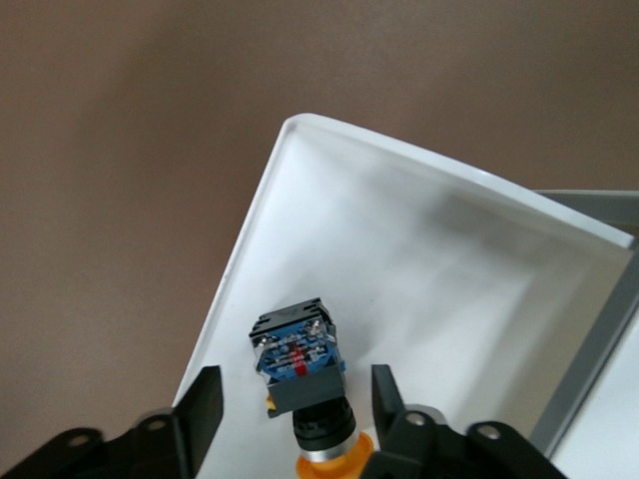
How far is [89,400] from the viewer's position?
436 mm

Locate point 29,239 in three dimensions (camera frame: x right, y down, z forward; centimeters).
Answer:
(-31.2, -0.2, 40.8)

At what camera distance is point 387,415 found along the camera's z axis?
11.9 centimetres

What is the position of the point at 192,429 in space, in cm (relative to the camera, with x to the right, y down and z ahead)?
(-4.1, 5.9, 12.0)

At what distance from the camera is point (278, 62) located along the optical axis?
0.380 metres

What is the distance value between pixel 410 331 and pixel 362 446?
60 millimetres

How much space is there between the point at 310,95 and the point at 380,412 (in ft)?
1.077

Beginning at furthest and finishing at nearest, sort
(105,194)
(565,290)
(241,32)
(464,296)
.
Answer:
(105,194), (241,32), (464,296), (565,290)

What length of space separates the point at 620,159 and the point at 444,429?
410 millimetres

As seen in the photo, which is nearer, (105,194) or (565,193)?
(565,193)

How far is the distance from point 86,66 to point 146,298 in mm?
243

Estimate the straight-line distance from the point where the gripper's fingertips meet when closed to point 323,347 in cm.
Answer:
1.9

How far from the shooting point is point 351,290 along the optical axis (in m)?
0.199

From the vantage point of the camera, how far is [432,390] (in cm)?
20.6

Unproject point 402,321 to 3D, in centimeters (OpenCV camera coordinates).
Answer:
(4.2, 4.2, 20.2)

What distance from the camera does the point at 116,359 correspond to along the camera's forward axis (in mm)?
428

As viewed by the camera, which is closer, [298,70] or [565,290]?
[565,290]

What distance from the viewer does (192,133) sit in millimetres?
390

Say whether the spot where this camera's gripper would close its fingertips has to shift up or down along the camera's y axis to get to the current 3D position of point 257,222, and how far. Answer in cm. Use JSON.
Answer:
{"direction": "up", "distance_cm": 6.9}

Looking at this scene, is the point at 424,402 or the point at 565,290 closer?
the point at 565,290

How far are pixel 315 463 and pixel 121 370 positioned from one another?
34.0 cm

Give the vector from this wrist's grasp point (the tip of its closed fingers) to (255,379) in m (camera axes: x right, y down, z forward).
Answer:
(-0.024, 0.013, 0.039)

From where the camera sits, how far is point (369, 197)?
0.608 ft

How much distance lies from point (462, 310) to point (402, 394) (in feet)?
0.182

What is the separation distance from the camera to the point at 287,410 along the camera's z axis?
0.174 m

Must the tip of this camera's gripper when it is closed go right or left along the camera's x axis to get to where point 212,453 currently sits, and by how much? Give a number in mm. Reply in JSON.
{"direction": "left", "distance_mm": 50}

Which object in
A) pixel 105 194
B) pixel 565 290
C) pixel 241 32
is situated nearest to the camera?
pixel 565 290
